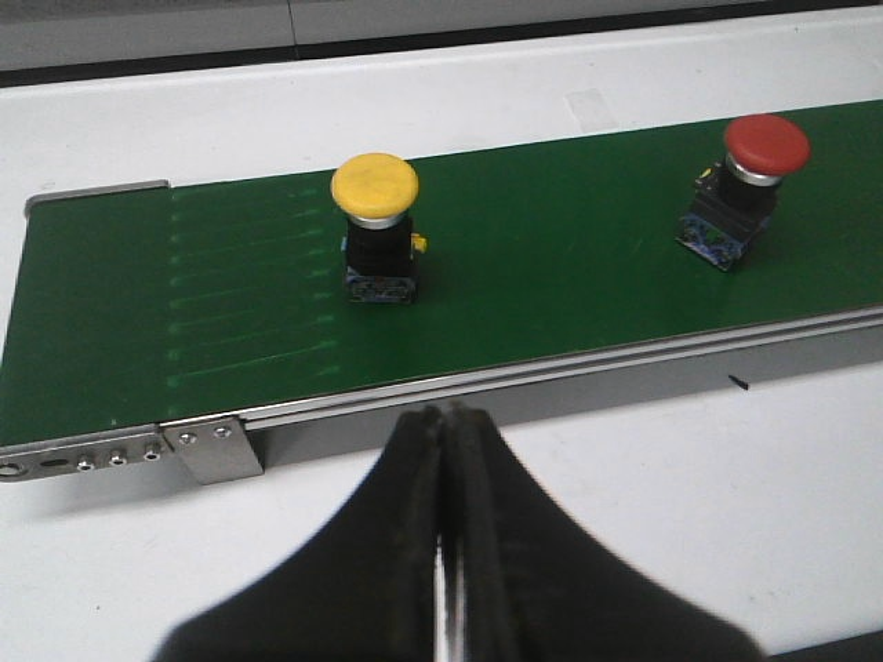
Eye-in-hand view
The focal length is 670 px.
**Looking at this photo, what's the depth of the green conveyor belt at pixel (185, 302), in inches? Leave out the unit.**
13.6

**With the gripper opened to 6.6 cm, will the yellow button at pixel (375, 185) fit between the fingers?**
Yes

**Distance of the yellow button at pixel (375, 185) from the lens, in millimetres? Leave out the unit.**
291

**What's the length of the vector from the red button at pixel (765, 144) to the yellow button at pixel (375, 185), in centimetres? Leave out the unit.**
17.9

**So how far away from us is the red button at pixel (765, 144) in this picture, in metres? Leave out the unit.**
0.313

